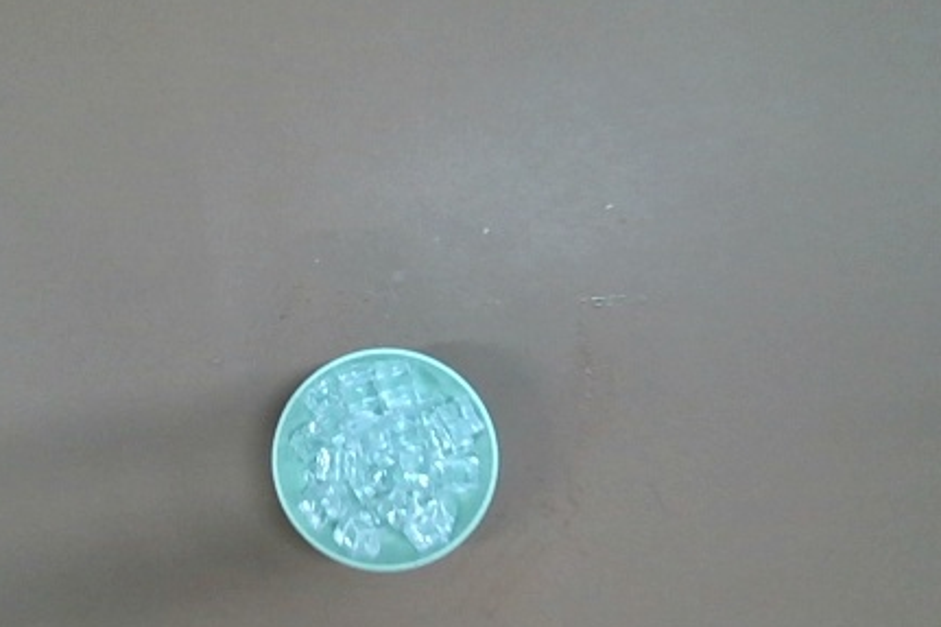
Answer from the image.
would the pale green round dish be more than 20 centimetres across No.
